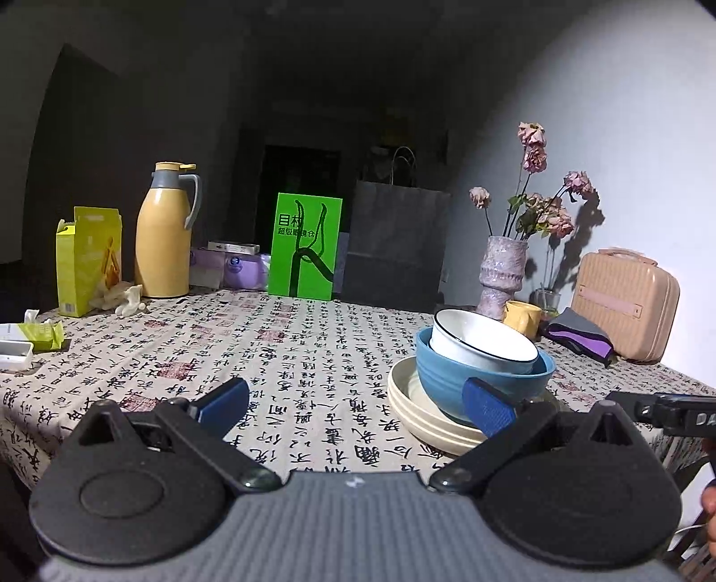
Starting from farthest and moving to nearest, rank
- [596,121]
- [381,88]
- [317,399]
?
[381,88], [596,121], [317,399]

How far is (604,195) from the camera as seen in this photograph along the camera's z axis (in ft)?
2.868

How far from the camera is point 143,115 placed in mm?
2379

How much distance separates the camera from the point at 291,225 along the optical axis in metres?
0.875

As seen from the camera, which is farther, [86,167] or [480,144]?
[86,167]

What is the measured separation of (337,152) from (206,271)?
3.952 m

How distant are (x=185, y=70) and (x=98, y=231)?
3014 millimetres

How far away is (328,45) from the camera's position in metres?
2.553

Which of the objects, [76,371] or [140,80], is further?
[140,80]

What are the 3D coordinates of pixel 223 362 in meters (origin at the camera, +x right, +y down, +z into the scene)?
(-0.181, 0.088, 0.427)

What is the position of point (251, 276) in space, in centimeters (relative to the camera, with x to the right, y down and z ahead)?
(-29.4, -6.2, 90.9)

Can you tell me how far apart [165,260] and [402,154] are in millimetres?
3252

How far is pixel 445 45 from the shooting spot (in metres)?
2.082

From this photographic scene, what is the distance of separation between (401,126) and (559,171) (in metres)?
2.897

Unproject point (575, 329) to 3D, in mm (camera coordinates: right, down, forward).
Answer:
(529, 75, 681)

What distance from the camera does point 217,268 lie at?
0.877 meters

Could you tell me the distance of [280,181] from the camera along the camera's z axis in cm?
454.2

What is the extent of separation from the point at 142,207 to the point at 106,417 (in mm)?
768

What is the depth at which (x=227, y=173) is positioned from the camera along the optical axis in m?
3.286

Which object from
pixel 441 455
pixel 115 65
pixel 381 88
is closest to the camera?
pixel 441 455

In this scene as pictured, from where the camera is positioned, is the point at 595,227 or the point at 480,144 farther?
the point at 480,144

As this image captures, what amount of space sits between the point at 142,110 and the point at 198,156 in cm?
84.1

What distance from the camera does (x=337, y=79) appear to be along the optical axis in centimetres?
325.8
